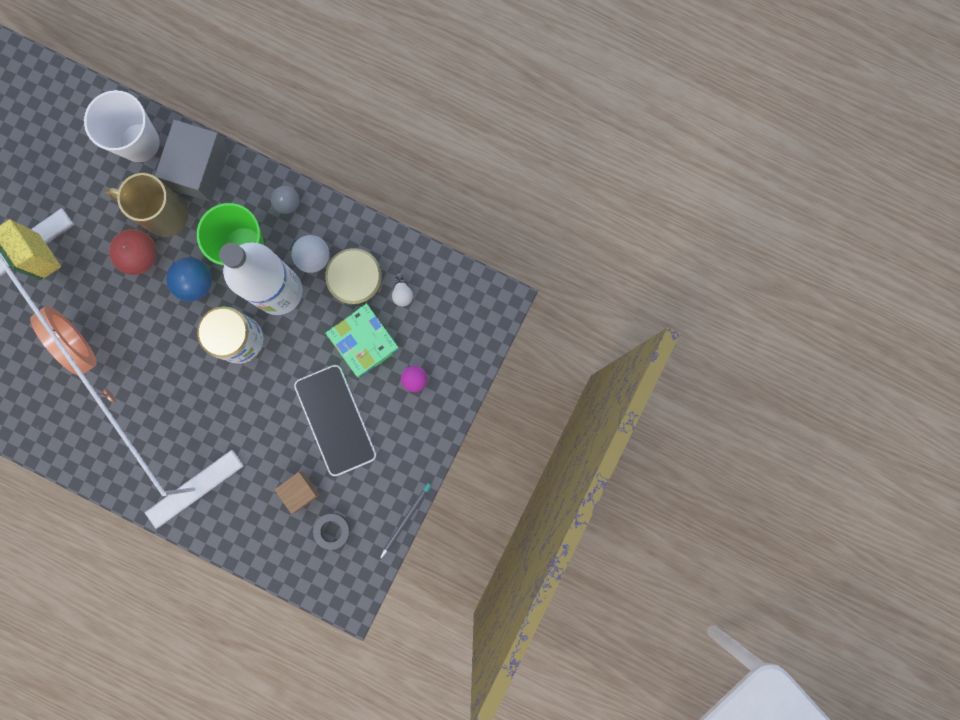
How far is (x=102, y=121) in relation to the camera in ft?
5.091

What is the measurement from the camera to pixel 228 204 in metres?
1.509

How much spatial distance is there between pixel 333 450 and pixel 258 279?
31.8cm

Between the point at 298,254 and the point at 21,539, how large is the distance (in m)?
1.303

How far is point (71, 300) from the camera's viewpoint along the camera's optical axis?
1.598 meters

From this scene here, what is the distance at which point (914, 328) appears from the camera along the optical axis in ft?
8.044

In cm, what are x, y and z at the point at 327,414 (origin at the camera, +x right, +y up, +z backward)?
(-23.2, -8.3, -157.5)

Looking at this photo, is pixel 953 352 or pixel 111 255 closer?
pixel 111 255

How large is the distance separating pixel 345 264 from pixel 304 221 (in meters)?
0.107

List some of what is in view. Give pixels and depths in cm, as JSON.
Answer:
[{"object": "can", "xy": [354, 277], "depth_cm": 156.6}, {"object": "bulb", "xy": [401, 292], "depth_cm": 156.7}]

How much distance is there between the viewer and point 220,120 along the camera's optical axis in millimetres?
2492

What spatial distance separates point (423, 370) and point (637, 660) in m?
1.156

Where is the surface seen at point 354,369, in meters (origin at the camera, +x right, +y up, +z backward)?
(-0.189, -0.014, -1.559)

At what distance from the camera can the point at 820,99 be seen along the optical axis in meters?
2.498

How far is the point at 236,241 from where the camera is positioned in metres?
1.602

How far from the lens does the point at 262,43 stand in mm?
2508

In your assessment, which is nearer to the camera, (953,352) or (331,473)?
(331,473)

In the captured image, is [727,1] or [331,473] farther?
[727,1]
